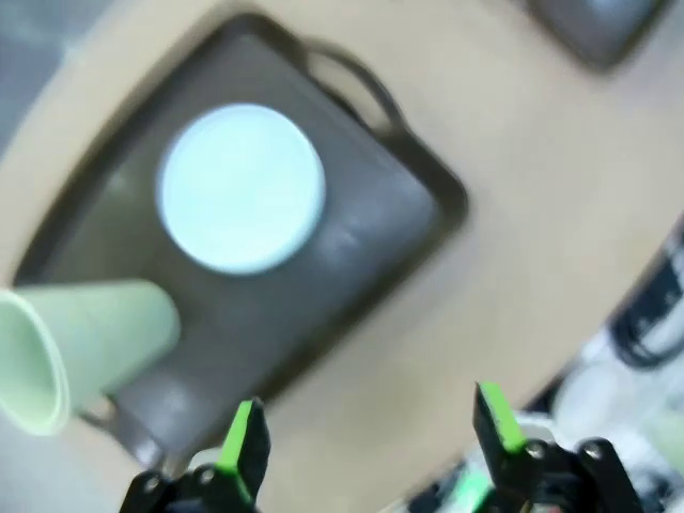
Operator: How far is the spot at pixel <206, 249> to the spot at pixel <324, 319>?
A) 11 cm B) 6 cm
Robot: A
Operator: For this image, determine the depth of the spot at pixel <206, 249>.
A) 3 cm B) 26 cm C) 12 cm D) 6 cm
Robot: B
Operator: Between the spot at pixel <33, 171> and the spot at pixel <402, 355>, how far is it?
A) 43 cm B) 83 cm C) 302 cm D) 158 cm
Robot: A
